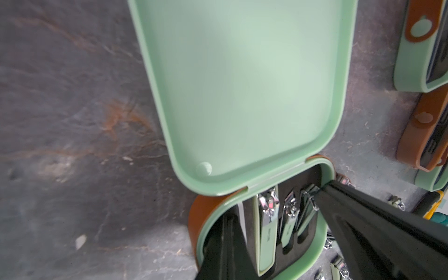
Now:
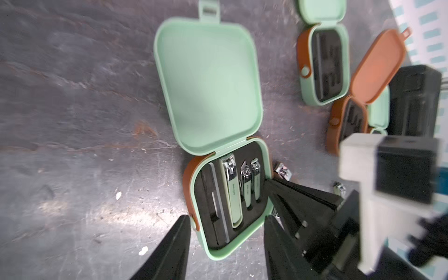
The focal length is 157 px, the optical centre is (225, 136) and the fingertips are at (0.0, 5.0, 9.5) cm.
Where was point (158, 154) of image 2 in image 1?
[156, 167]
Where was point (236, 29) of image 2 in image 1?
out of view
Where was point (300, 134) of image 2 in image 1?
[374, 133]
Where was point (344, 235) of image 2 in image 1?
out of view
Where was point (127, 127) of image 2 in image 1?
[88, 112]
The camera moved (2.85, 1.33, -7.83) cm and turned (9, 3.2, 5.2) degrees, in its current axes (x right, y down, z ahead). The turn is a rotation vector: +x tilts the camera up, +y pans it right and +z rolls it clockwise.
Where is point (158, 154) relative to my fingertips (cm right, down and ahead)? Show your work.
Match in image 1: (156, 167)
Lens distortion: small
With the camera's turn undone = (156, 167) rotated by (-9, -3.2, -5.2) degrees = (146, 202)
Parallax in y = 202 - 154 = 48 px
Pixels from centre = 202 - 136 = 66 px
Depth = (focal length * move down - pixels from centre * move ahead) / parallax = (157 * 1.33 - 66 * (-7.83)) / 48 = (208.81 - (-516.78)) / 48 = 725.59 / 48 = 15.1 cm
Right of the camera = (x - centre x) * depth / focal length = (158 - 225) * 15.1 / 157 = -6.4 cm
Down from the camera = (y - centre y) * depth / focal length = (154 - 136) * 15.1 / 157 = 1.7 cm
Offset = (right, down, depth) - fingertips = (-6.4, 1.7, 15.1) - (0.0, 5.0, 9.5) = (-6.4, -3.3, 5.6) cm
If I closed now, would that point be between the fingertips? no
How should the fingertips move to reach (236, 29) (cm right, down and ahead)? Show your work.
Match in image 1: out of view, so can't triangulate
Depth by eye ~ 16.9 cm
Right of the camera ~ 1.2 cm
Down from the camera ~ -10.8 cm
Offset = (right, down, depth) - fingertips = (1.2, -10.8, 16.9) - (0.0, 5.0, 9.5) = (1.2, -15.8, 7.4) cm
If I closed now, would that point be between the fingertips? no
